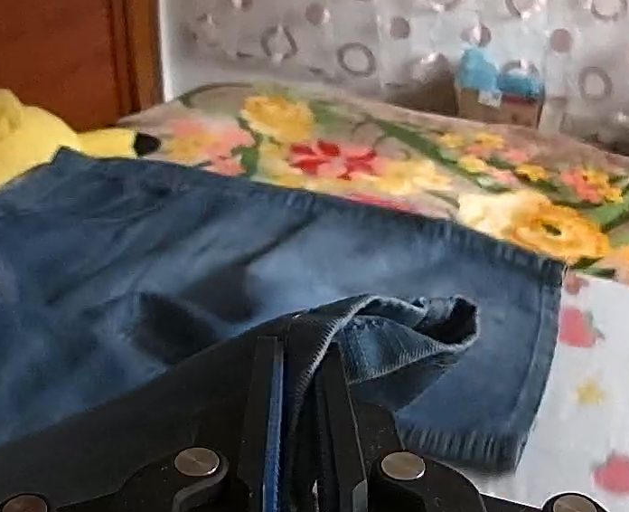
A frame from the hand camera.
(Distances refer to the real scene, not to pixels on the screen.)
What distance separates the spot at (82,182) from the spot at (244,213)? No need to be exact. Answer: About 19 cm apart.
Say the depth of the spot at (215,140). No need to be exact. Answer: That's 125 cm.
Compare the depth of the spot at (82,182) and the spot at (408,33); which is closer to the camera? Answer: The spot at (82,182) is the nearer one.
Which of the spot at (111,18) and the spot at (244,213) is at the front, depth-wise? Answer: Closer: the spot at (244,213)
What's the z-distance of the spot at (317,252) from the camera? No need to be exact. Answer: 45 cm from the camera.
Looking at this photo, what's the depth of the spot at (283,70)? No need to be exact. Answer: 222 cm, roughly.
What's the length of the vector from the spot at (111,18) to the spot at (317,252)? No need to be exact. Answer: The distance is about 113 cm.
